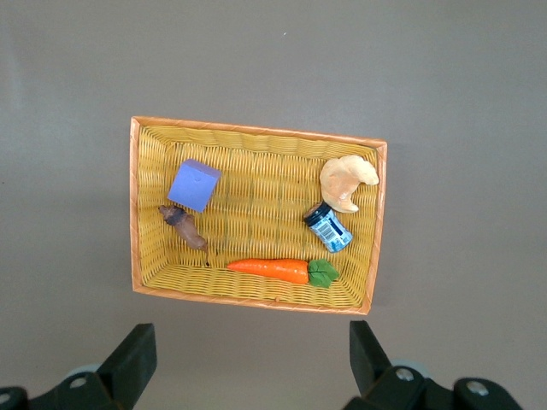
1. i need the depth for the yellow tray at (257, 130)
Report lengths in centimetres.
49.7 centimetres
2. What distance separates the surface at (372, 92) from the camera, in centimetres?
55.0 centimetres
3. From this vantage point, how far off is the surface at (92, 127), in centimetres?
56.3 centimetres
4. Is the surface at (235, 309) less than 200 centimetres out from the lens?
yes
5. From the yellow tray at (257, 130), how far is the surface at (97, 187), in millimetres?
306 millimetres
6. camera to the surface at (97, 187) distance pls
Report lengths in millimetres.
576 millimetres
